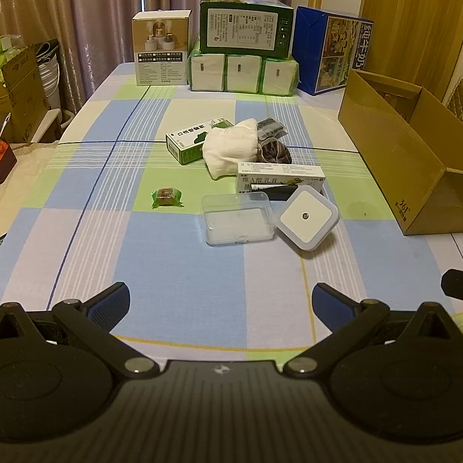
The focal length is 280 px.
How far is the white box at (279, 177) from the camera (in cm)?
39.6
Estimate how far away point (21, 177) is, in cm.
80.1
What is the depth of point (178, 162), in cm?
43.9
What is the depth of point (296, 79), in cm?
59.3
